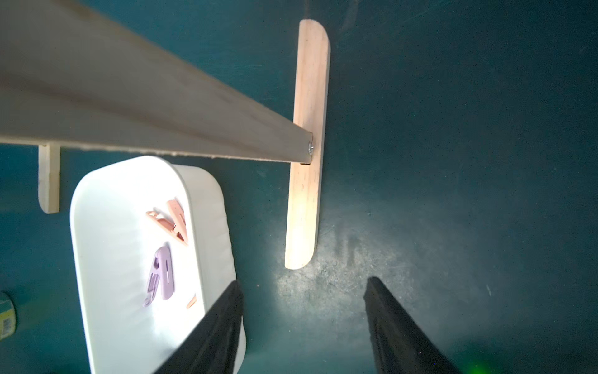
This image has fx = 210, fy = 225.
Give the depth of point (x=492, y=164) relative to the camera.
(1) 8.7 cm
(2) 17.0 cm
(2) 17.0 cm
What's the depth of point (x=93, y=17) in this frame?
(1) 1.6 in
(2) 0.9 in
(1) 1.6 in
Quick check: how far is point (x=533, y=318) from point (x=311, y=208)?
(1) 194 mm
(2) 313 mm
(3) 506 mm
(1) 194 mm
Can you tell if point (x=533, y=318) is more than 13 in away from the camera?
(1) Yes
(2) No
(2) No
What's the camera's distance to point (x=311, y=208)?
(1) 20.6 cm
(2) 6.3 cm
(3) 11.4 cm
(1) 20.6 cm
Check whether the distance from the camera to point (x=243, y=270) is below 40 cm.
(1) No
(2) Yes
(2) Yes
